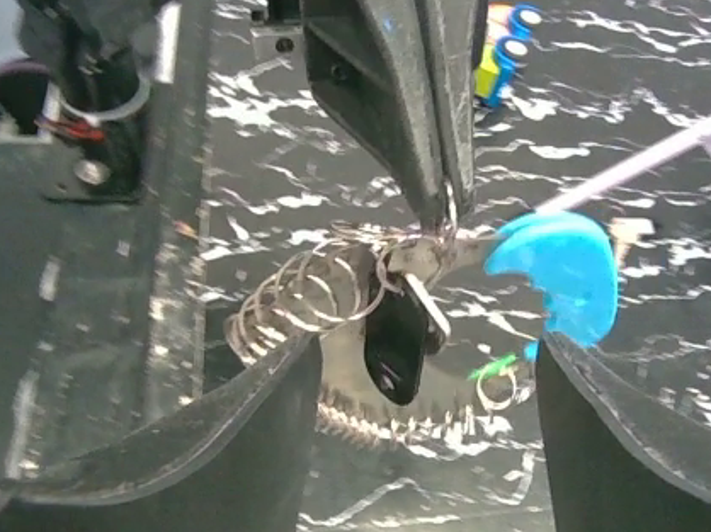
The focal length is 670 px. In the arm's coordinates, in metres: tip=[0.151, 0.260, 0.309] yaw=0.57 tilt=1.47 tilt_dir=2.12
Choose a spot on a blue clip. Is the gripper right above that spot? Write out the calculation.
Blue clip: at (563, 254)
Going straight down, the gripper lands at: (411, 388)
Error right in the picture: about 0.034 m
Error up in the picture: about 0.028 m
Picture right, in the arm's axes = (cos(yaw), sin(yaw)) = (cos(0.57), sin(0.57)) = (0.842, 0.540)
Picture up, in the arm's axes = (-sin(yaw), cos(yaw)) = (-0.540, 0.842)
Move = error right * picture right + error up * picture up = 0.034 * (0.842, 0.540) + 0.028 * (-0.540, 0.842) = (0.014, 0.042) m
New position = tip + move = (0.151, 0.260) + (0.014, 0.042) = (0.165, 0.302) m
Distance to move = sqrt(0.014^2 + 0.042^2) = 0.044 m
Lined up (within 0.02 m)? 0.044 >= 0.02, so no
